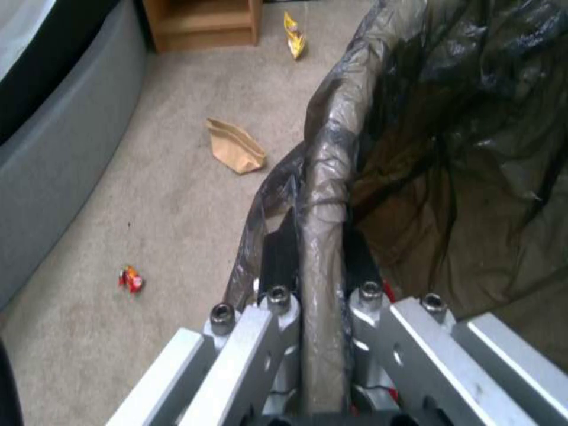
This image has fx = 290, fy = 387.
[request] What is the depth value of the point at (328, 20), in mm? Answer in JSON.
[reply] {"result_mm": 1198}
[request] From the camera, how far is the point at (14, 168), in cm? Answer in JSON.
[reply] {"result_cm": 56.3}
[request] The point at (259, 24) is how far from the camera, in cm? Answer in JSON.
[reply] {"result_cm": 113.6}
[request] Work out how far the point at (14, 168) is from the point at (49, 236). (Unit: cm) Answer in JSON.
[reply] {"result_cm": 13.4}
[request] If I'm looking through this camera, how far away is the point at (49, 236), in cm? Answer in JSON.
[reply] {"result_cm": 64.6}
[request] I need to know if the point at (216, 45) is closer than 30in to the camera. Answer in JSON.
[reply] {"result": false}
